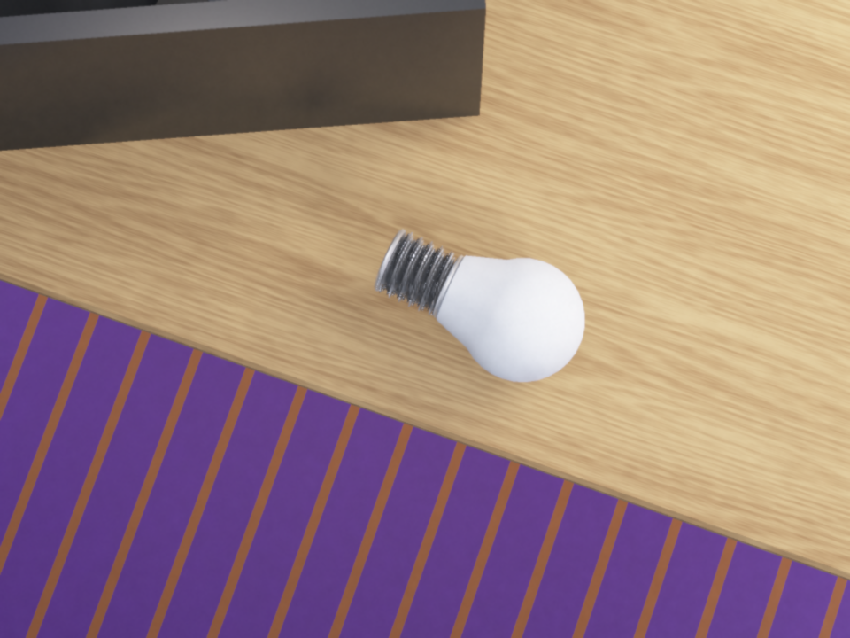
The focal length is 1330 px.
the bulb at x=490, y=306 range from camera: 0.469 meters
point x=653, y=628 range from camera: 1.283 meters
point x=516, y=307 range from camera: 0.465 meters
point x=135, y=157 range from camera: 0.521 meters
